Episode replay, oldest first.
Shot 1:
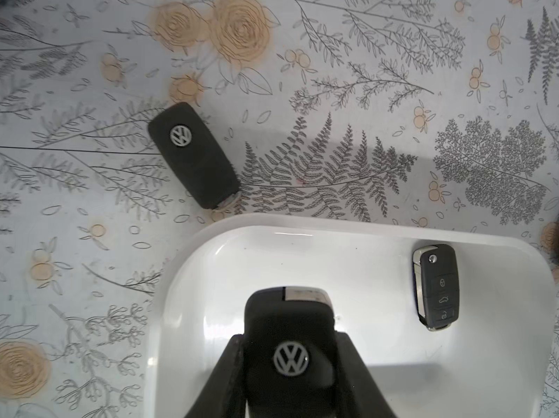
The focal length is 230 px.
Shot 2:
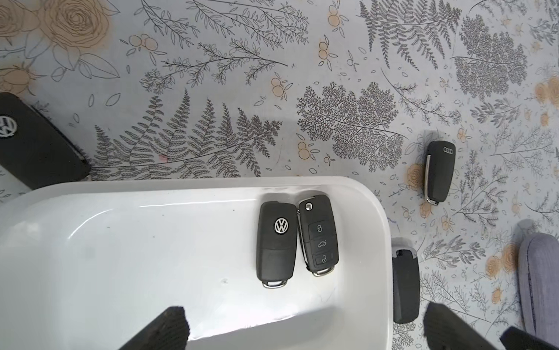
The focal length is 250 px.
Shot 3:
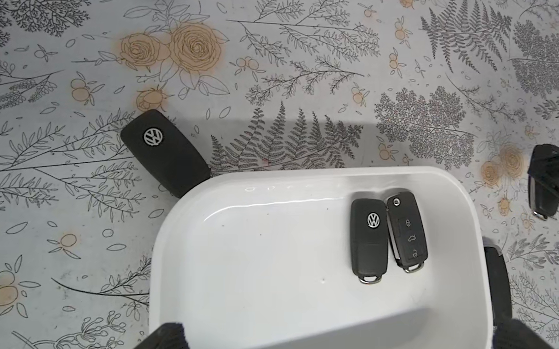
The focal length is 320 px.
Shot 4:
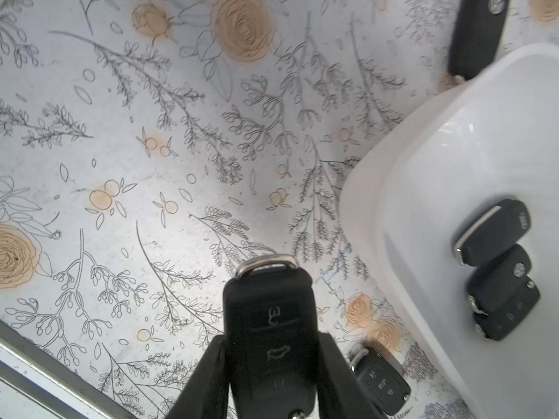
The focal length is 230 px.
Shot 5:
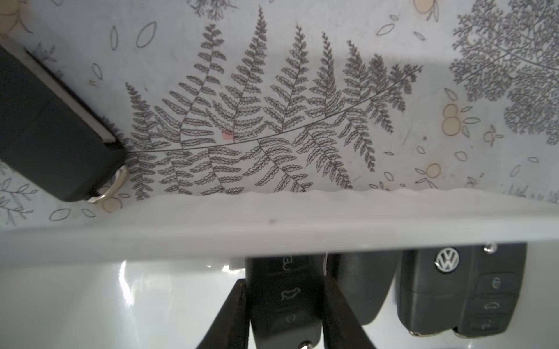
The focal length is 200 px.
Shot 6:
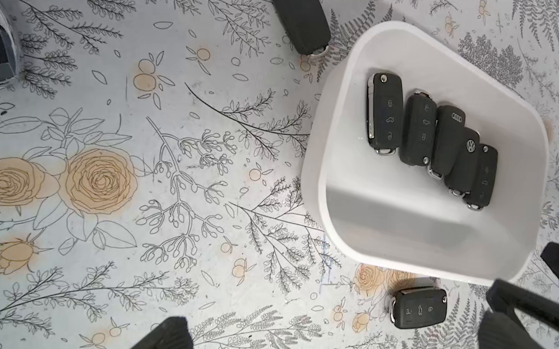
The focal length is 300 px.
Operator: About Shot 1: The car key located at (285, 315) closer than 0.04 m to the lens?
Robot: no
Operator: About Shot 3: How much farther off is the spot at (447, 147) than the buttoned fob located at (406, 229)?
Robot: 0.046 m
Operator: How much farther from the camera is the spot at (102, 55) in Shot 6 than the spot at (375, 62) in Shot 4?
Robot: 0.028 m
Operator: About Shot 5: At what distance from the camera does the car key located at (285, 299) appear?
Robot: 0.078 m
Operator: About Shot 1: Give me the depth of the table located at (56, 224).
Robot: 0.160 m
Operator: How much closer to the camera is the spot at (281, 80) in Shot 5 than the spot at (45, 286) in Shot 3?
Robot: 0.153 m
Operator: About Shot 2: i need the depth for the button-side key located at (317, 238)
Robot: 0.221 m
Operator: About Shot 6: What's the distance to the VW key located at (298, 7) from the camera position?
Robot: 0.227 m
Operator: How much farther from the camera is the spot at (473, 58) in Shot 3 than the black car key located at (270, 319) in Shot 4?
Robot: 0.281 m
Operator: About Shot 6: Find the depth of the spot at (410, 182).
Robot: 0.286 m
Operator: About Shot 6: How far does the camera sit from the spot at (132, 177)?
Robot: 0.219 m
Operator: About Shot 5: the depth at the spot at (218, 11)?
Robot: 0.086 m
